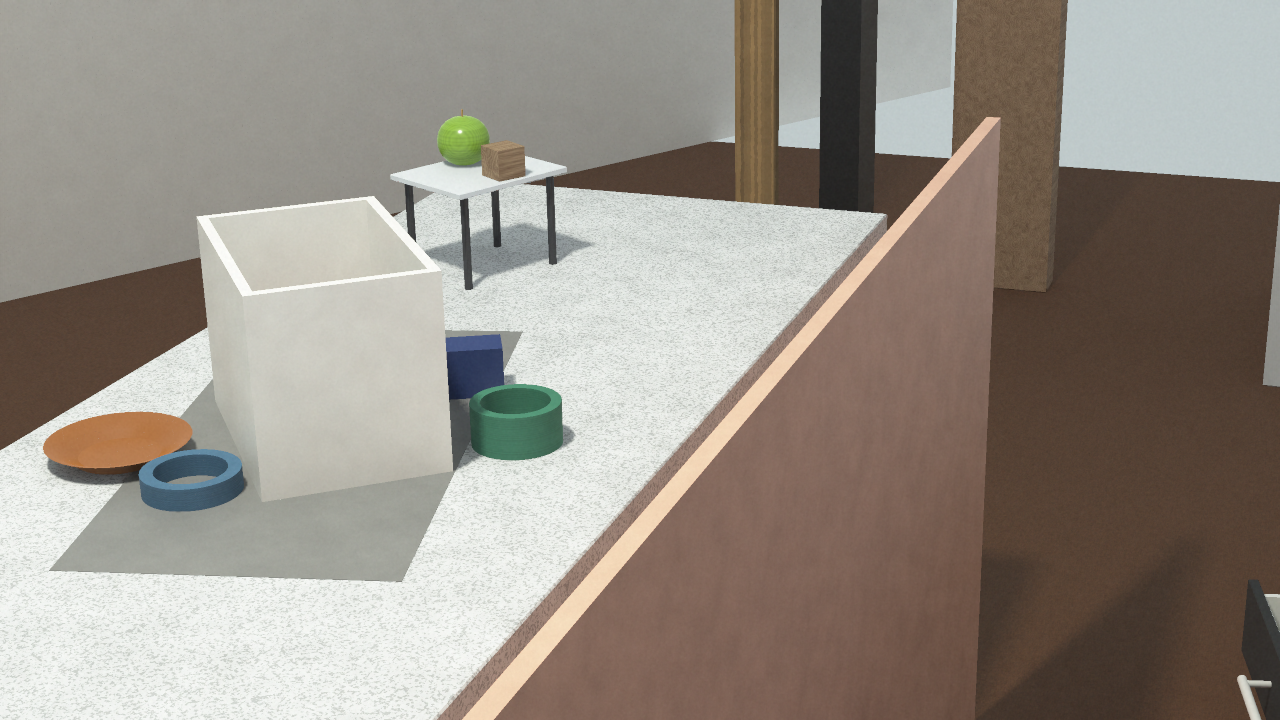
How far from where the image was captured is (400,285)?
2.002m

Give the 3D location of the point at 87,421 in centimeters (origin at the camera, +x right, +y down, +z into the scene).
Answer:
(-60.4, 6.7, 218.8)

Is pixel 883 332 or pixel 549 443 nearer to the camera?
pixel 549 443

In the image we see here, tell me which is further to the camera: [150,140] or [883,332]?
[150,140]

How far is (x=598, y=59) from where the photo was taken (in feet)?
20.995

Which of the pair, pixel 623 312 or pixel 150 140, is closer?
pixel 623 312

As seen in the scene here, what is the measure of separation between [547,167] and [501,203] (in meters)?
0.345

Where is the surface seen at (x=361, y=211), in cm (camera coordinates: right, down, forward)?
(-31.5, -16.8, 226.6)

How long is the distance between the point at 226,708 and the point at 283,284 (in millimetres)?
723

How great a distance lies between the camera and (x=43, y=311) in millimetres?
5262

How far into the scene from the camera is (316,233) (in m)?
2.256

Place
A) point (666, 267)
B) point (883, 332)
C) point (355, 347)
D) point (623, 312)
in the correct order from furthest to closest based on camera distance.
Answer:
point (666, 267) > point (623, 312) > point (883, 332) > point (355, 347)

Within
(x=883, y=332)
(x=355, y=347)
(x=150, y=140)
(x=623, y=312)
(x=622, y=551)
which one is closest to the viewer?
(x=622, y=551)

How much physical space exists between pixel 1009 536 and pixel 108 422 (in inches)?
84.24

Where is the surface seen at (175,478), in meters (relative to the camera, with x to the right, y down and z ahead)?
(-0.484, 0.123, 2.084)

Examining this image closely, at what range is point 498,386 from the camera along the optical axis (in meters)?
2.184

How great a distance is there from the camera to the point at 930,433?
8.553ft

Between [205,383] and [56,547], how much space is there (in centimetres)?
44.0

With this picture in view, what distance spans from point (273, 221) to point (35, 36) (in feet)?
10.720

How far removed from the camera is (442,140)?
8.834 feet

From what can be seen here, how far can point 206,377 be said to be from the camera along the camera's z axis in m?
2.364

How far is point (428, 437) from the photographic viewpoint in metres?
2.067

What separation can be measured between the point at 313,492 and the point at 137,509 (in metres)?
0.176
